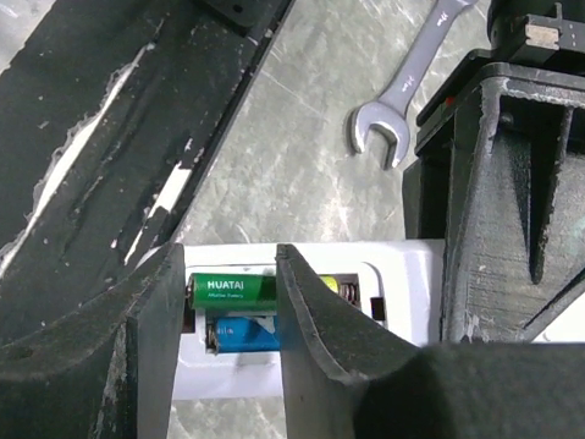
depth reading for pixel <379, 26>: 41.0 cm
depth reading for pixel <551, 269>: 15.4 cm
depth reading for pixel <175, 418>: 28.1 cm
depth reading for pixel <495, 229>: 15.5 cm
